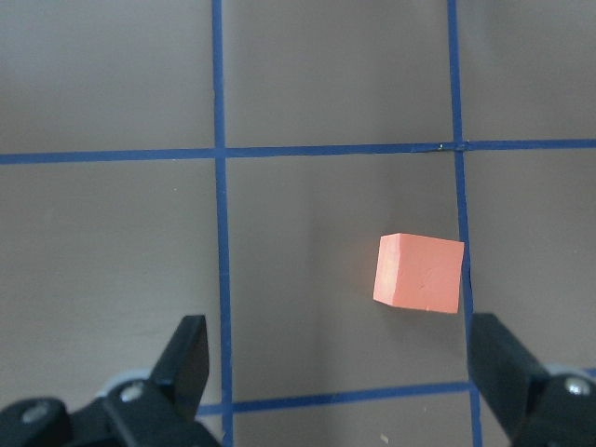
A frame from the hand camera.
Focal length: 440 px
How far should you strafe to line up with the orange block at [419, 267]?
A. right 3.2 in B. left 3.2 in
A.
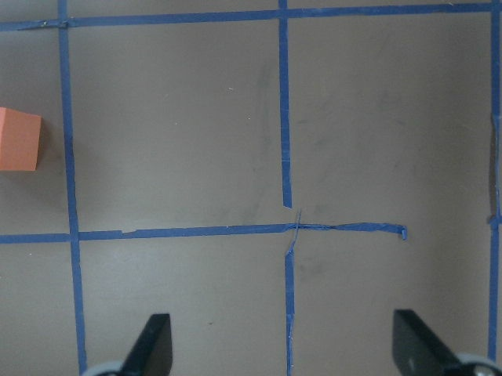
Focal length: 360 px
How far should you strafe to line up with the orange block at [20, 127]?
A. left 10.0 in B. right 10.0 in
A.
